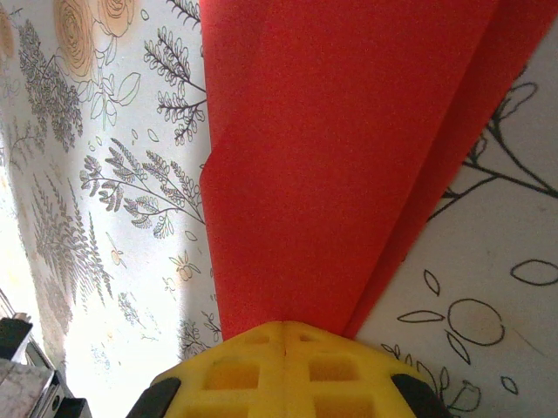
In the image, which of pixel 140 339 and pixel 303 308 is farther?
pixel 140 339

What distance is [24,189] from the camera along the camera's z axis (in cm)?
26.6

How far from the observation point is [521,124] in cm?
4.9

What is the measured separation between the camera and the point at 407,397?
5.7 cm

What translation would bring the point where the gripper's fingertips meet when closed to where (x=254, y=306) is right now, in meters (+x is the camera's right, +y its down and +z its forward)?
(-0.009, -0.008, 0.001)

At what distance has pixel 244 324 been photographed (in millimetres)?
100

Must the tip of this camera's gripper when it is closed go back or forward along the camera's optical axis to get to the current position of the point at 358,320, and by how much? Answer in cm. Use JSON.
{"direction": "back", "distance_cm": 1.7}

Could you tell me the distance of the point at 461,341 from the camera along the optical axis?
0.204ft

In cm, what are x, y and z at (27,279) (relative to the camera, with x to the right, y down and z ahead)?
(-26.9, 7.5, 35.6)

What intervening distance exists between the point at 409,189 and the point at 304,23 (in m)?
0.037

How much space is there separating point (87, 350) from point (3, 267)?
311mm

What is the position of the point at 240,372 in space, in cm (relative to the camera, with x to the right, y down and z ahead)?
(-0.9, 3.5, 7.2)

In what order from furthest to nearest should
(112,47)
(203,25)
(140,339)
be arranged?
(140,339)
(112,47)
(203,25)

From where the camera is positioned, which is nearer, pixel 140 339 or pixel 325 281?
pixel 325 281

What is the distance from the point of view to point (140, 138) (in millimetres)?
123

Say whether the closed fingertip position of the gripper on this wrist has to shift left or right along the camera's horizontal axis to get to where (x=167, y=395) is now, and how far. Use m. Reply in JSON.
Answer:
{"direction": "left", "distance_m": 0.021}

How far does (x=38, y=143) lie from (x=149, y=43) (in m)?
0.153

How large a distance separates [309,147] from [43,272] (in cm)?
32.0

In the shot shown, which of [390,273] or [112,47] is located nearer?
[390,273]

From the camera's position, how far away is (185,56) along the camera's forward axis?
0.095 metres

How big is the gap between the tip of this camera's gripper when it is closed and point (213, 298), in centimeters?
3.4

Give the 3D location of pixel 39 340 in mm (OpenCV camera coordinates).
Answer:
(-287, 156, 399)

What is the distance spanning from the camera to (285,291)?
0.085 meters

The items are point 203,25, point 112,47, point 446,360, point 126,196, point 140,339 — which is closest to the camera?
point 446,360

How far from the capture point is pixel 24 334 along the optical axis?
97mm

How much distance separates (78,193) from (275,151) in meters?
0.153

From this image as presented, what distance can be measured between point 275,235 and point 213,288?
0.144 feet
